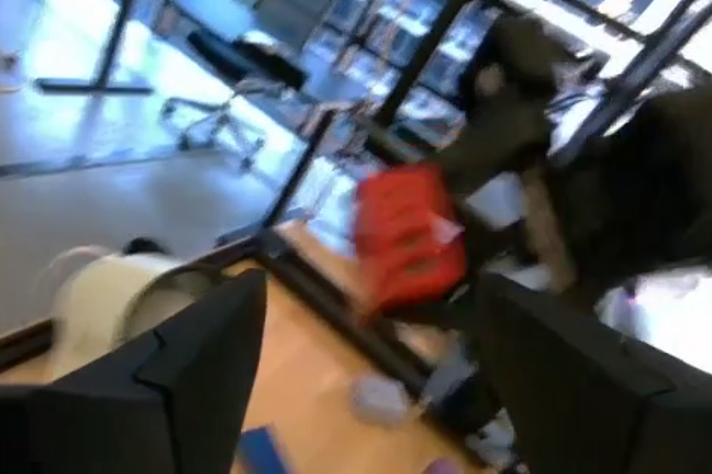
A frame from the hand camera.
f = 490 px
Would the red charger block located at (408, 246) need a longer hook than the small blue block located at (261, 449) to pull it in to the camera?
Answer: no
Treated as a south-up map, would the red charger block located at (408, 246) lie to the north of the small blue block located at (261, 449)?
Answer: no
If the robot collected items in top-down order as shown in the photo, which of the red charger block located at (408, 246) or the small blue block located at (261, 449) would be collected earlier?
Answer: the red charger block
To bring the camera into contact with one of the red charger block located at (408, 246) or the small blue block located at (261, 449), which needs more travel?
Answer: the small blue block
